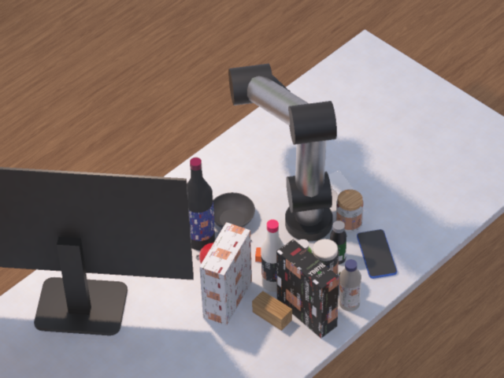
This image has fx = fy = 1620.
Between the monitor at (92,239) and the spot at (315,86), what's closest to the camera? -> The monitor at (92,239).
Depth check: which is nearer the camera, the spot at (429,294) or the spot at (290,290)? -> The spot at (290,290).
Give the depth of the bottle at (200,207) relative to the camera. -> 4.1m.
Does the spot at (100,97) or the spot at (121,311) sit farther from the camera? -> The spot at (100,97).
